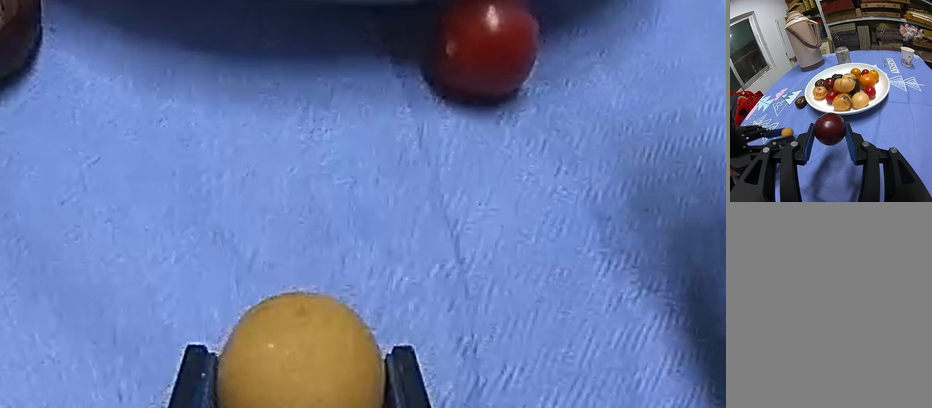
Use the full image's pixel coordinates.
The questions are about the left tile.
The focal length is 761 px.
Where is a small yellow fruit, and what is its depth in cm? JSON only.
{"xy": [300, 381], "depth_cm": 10.7}
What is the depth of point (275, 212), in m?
0.166
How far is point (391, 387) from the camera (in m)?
0.114
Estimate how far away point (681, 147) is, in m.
0.184
